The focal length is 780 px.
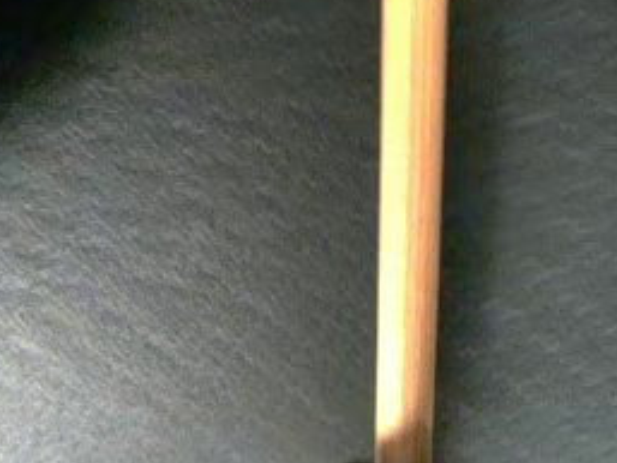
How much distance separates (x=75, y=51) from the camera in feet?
0.335

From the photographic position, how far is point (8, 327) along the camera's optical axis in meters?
0.113

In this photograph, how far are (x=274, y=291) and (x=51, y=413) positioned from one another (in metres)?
0.038

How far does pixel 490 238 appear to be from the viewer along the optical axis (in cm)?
9.4

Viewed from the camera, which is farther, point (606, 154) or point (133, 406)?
point (133, 406)

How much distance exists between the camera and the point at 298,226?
100 mm

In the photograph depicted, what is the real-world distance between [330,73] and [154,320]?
0.041 m

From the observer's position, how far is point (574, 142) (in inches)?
3.54

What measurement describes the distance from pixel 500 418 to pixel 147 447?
0.049 metres

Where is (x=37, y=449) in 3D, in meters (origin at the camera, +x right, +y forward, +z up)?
(-0.038, 0.116, -0.031)

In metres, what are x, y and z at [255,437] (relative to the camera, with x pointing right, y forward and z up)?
(-0.007, 0.107, -0.028)

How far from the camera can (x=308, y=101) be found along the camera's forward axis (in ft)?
0.316

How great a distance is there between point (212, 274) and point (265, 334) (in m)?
0.010

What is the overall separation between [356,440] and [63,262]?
4.6cm

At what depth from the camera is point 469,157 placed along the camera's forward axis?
3.66 inches

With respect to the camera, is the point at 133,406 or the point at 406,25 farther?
the point at 133,406

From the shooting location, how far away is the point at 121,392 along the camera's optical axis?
0.111m

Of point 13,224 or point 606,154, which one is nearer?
point 606,154

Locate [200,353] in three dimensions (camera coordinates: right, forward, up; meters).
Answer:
(-0.014, 0.107, -0.016)

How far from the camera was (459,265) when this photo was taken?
96mm
